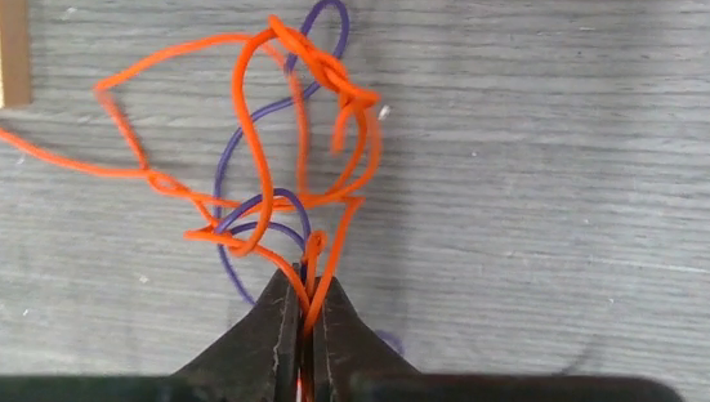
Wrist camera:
Operator: The point at [438, 173] is how far from the camera?
Robot: 15cm
Operator: Is the point at [666, 0] further back in the scene than the point at [59, 195]?
Robot: nope
Operator: what depth is the point at [142, 43] at
Robot: 15cm
Operator: Where along the depth axis is the point at [610, 224], counting from the camera?
Robot: 15cm
Operator: how far away is the point at [677, 244] from the camera in this shot
Robot: 15cm
Operator: how far away is the point at [102, 183] from the camera in this shot
Robot: 17cm
